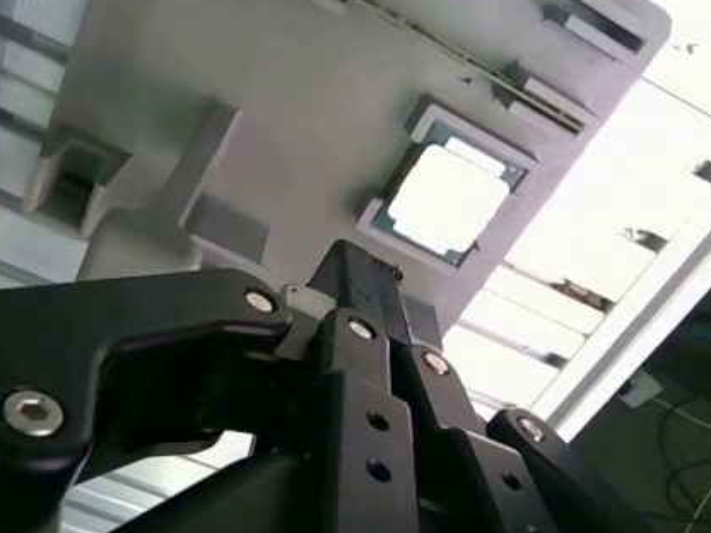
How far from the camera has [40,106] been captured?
303 mm

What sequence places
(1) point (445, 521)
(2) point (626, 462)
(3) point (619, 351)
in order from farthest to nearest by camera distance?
(2) point (626, 462) > (3) point (619, 351) > (1) point (445, 521)

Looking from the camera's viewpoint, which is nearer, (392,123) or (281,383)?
(281,383)

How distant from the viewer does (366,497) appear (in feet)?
0.253

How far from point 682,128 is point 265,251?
7.81 inches

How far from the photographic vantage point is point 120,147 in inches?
12.05

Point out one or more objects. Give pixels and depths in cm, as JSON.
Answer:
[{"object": "cpu", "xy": [452, 192], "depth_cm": 30.4}]

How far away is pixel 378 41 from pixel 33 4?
146 mm

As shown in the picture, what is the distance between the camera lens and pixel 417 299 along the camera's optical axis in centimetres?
34.5

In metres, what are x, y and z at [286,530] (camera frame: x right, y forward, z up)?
(-0.008, 0.077, -0.031)

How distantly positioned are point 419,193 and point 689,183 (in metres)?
0.130

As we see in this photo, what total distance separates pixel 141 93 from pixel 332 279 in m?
0.185

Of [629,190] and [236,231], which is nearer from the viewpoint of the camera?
[236,231]

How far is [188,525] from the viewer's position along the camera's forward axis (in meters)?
0.071

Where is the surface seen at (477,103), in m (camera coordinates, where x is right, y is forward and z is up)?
(0.052, 0.301, 0.070)

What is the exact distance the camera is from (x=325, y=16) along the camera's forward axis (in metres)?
0.283

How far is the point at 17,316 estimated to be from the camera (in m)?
0.081

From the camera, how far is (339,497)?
0.075m
